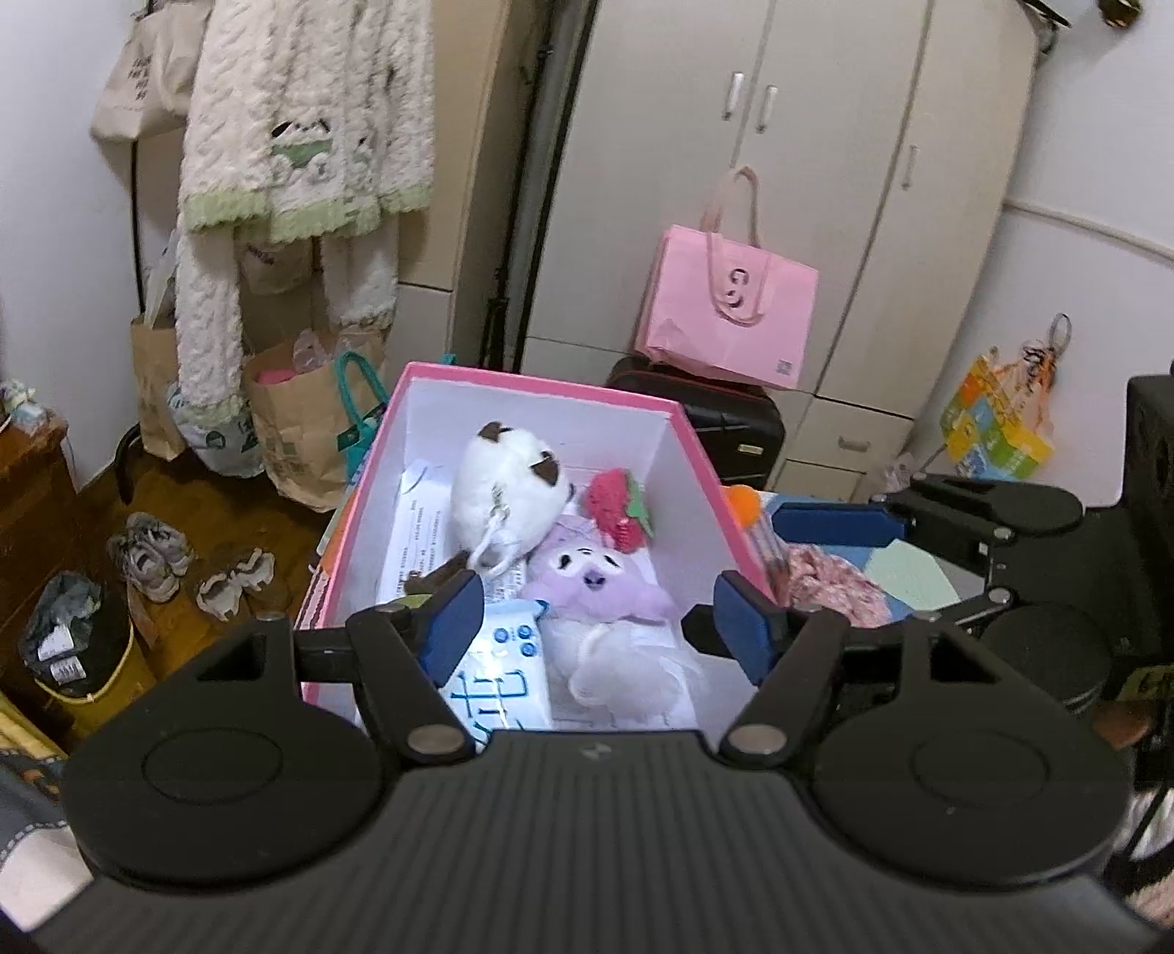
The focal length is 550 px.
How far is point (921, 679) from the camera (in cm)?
6.8
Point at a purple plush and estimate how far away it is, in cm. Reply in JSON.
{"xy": [593, 584], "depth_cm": 33.0}
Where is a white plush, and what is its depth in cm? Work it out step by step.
Position in the image: (511, 488)
Endpoints: (469, 549), (539, 439)
Apparent size = √((539 − 469)² + (549 − 439)²) = 130 px
Real size ≈ 8.0 cm
Distance = focal length × real size ÷ apparent size = 550 × 8.0 ÷ 130 = 33.8 cm
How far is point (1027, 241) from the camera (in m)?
0.89
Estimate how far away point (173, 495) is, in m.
1.10
